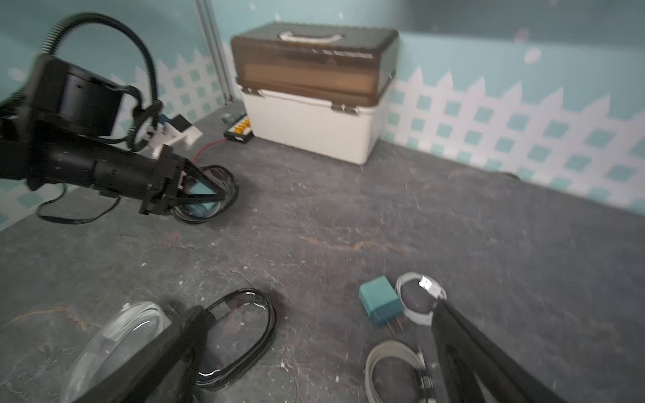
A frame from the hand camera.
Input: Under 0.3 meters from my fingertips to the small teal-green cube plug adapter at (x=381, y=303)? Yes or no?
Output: Yes
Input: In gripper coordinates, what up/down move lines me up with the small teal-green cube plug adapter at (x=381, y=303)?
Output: Down: 0.152 meters
